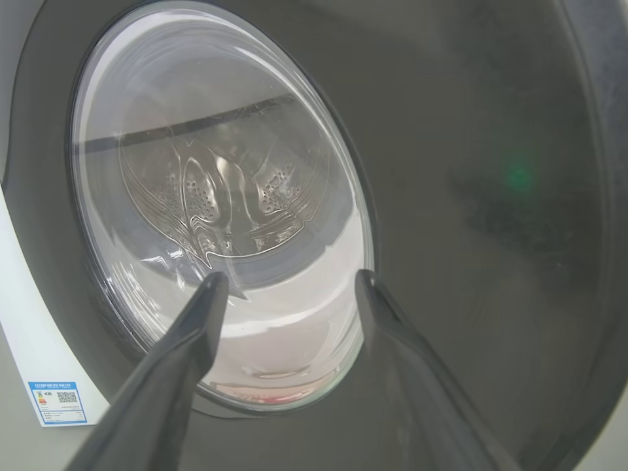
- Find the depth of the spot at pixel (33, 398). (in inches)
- about 17.6 inches
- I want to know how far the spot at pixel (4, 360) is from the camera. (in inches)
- about 21.3 inches
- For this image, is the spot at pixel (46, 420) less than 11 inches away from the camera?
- no
